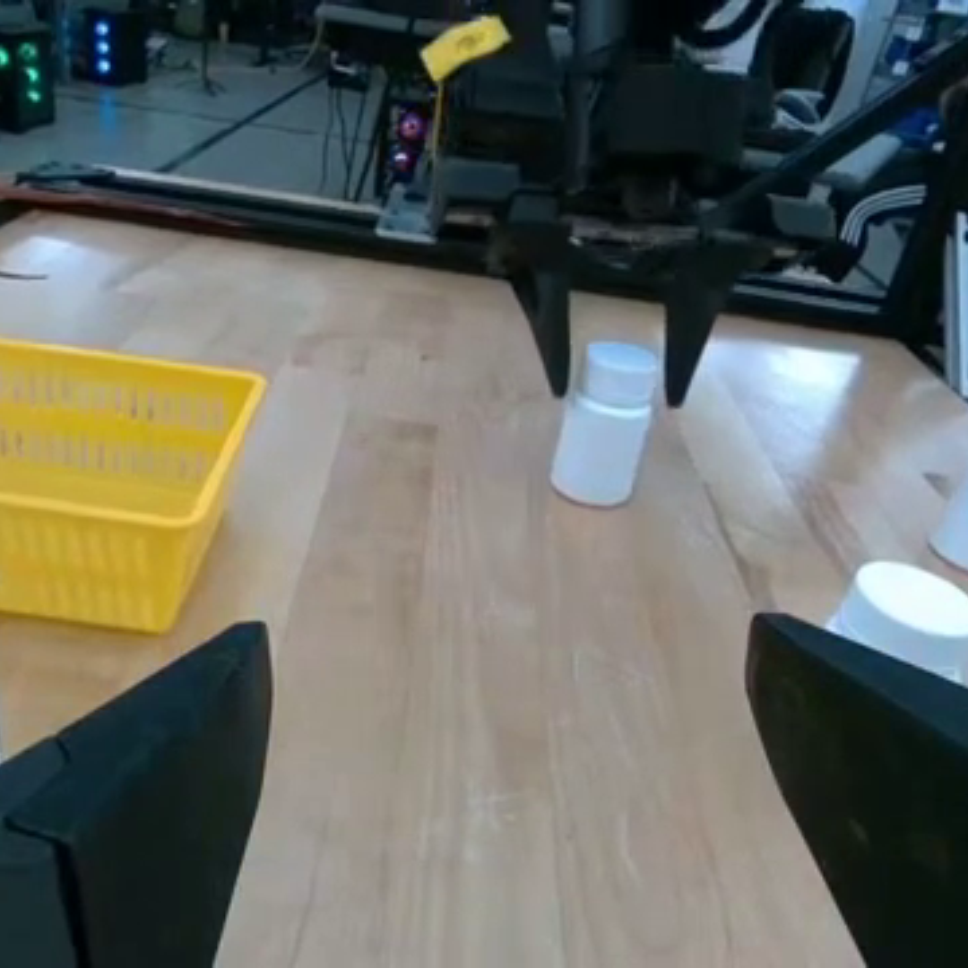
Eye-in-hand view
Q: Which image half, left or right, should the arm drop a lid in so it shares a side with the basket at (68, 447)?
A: left
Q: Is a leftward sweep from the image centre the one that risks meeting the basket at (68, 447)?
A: yes
